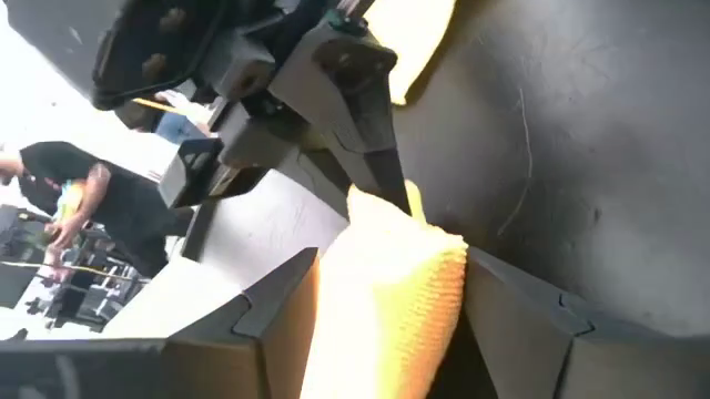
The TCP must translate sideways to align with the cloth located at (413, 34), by 3.1 centimeters right.
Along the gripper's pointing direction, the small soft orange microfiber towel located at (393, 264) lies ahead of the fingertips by 0.9 centimeters.
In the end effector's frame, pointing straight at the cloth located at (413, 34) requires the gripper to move up.
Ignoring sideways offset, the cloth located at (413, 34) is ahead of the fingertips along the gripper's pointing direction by 20.2 centimeters.
